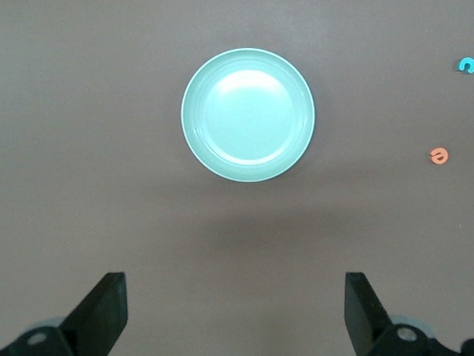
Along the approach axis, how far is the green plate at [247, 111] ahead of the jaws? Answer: 0.409m from the fingertips.
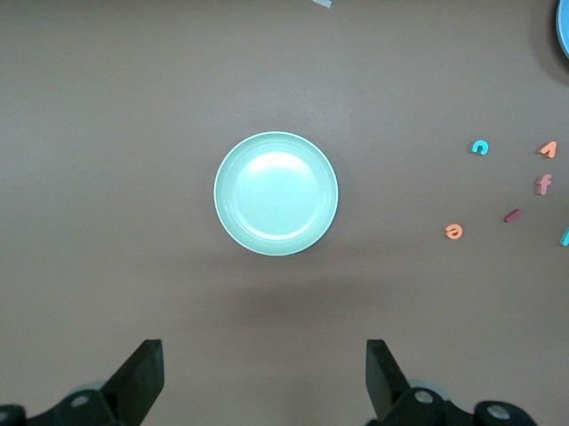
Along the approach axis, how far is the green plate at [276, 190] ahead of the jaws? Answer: 0.409m from the fingertips.
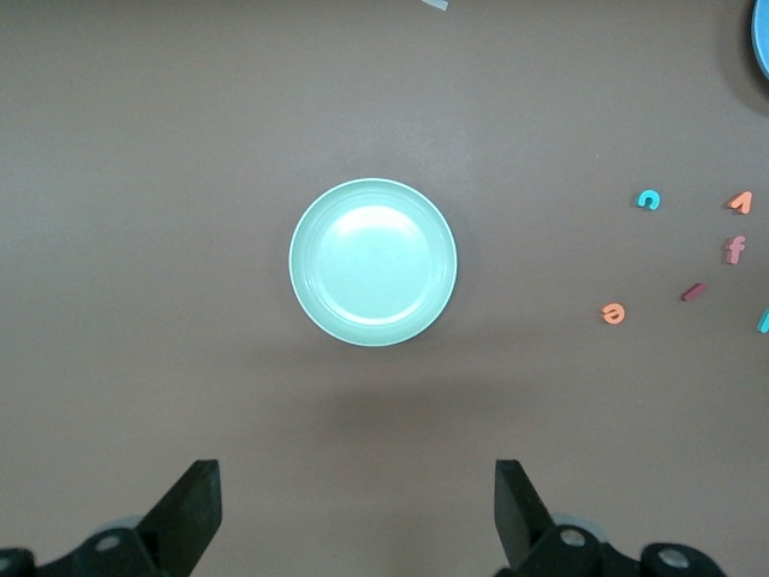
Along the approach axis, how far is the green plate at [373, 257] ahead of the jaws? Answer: 0.409m from the fingertips.
